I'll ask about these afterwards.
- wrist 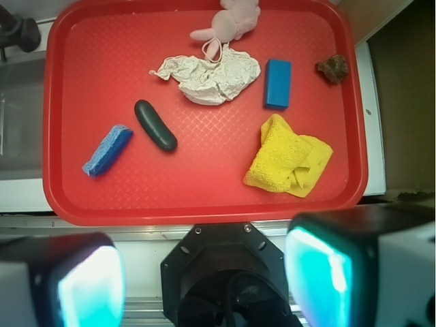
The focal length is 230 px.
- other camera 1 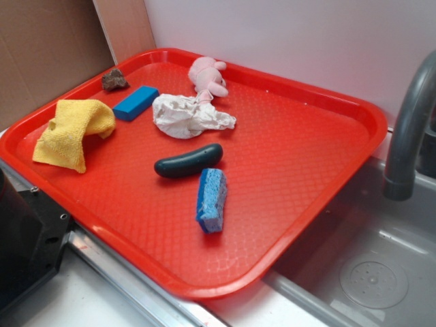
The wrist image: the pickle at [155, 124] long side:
8 cm
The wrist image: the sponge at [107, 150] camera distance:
26 cm
